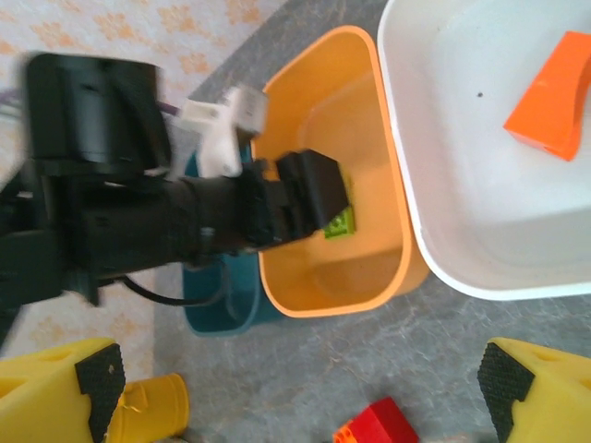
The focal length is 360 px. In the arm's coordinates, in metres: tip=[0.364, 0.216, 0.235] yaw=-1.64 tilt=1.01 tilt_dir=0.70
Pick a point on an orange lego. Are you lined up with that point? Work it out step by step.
Orange lego: at (549, 97)
Where the gripper would land if lowered vertically: (544, 316)
Error right in the image ≈ 0.028 m
Error up in the image ≈ 0.132 m
Image right, in the arm's axes = (cos(yaw), sin(yaw)) = (cos(-1.64), sin(-1.64)) = (-0.069, -0.998)
Image up, in the arm's axes = (-sin(yaw), cos(yaw)) = (0.998, -0.069)
Move = error right * image right + error up * image up = 0.028 * (-0.069, -0.998) + 0.132 * (0.998, -0.069) = (0.130, -0.037) m
New position = tip + move = (0.364, 0.216) + (0.130, -0.037) = (0.494, 0.179) m
Distance to move = sqrt(0.130^2 + (-0.037)^2) = 0.135 m
Lined up (within 0.02 m)? 0.135 >= 0.02, so no
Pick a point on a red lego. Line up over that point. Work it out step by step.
Red lego: at (379, 425)
Where the gripper would land if lowered vertically: (544, 316)
Error right in the image ≈ -0.112 m
Error up in the image ≈ -0.085 m
Image right, in the arm's axes = (cos(yaw), sin(yaw)) = (cos(-1.64), sin(-1.64)) = (-0.069, -0.998)
Image up, in the arm's axes = (-sin(yaw), cos(yaw)) = (0.998, -0.069)
Move = error right * image right + error up * image up = -0.112 * (-0.069, -0.998) + (-0.085) * (0.998, -0.069) = (-0.077, 0.118) m
New position = tip + move = (0.364, 0.216) + (-0.077, 0.118) = (0.287, 0.334) m
Distance to move = sqrt((-0.077)^2 + 0.118^2) = 0.141 m
Lined up before moving (within 0.02 m)? 0.141 >= 0.02, so no
